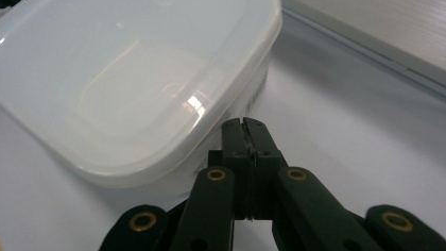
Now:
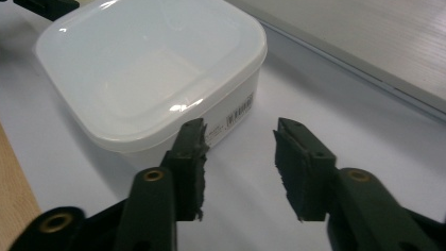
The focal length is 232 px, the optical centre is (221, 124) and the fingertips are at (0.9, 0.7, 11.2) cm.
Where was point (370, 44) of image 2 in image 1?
[379, 13]
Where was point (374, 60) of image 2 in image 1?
[383, 34]
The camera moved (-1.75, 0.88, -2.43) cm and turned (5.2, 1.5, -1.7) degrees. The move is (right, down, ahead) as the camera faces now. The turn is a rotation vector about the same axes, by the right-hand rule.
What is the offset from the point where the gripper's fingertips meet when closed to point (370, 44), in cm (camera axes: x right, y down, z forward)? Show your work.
Match in image 1: (379, 13)
Lens distortion: small
Corrected for the turn = (379, 13) rotated by (-5.2, -1.5, 1.7) degrees = (367, 44)
Shift in x = 367 - 370 = -3 px, too small to triangulate
Depth by eye ≈ 18.8 cm
Right of the camera ≈ 12.2 cm
Down from the camera ≈ -6.6 cm
Offset = (right, down, depth) - fingertips = (12.2, -6.6, 18.8) - (0.9, 0.7, 11.2) = (11.3, -7.3, 7.6) cm
Between the fingers? no
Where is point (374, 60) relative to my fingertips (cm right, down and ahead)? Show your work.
Match in image 1: (383, 34)
Lens distortion: small
Corrected for the turn = (383, 34) rotated by (-5.2, -1.5, 1.7) degrees = (372, 63)
Shift in y = 63 - 60 = 3 px, too small to triangulate
Depth by eye ≈ 17.8 cm
Right of the camera ≈ 11.9 cm
Down from the camera ≈ -5.0 cm
Offset = (right, down, depth) - fingertips = (11.9, -5.0, 17.8) - (0.9, 0.7, 11.2) = (11.0, -5.7, 6.6) cm
Between the fingers? no
